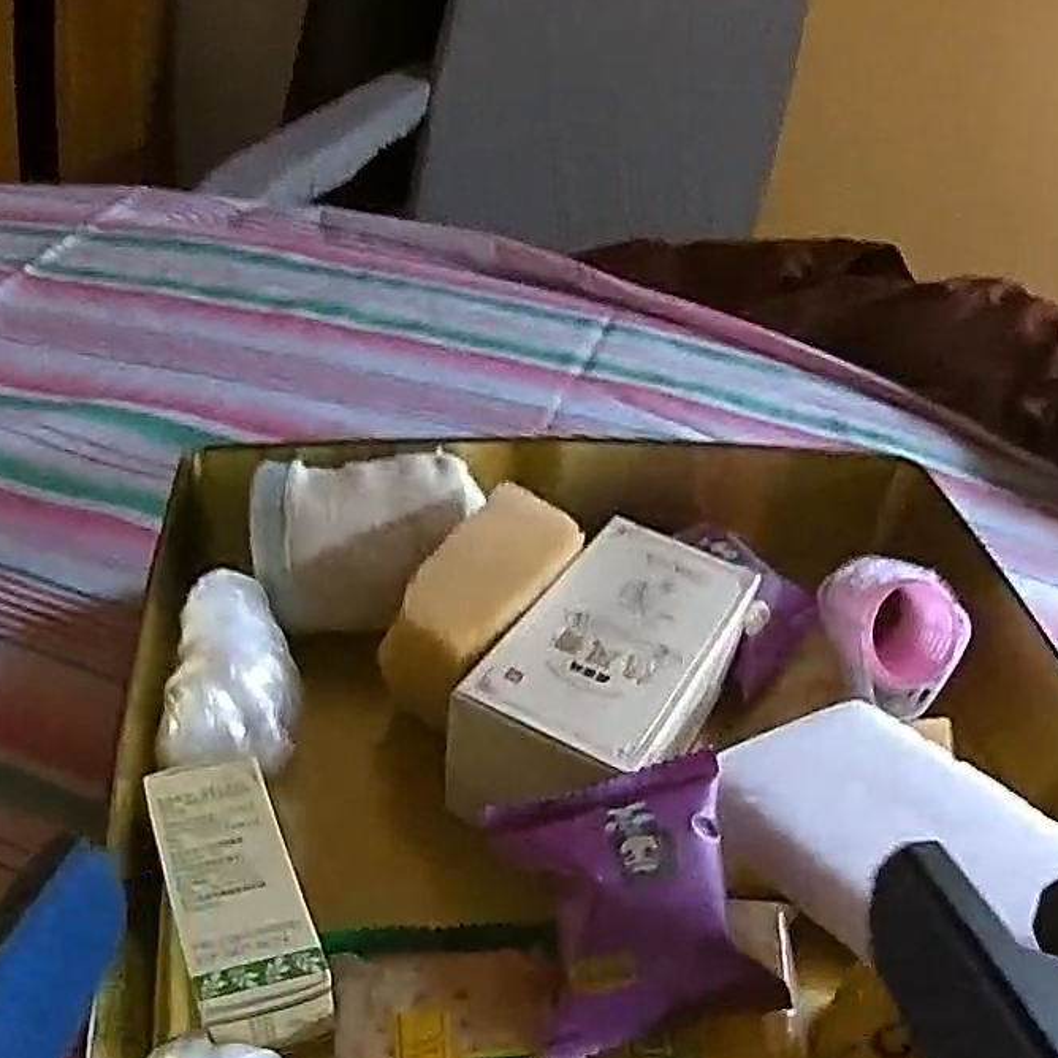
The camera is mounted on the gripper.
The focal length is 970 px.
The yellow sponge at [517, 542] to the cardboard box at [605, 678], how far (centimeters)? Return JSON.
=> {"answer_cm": 5.5}
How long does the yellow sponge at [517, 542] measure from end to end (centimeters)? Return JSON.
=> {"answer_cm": 7.5}
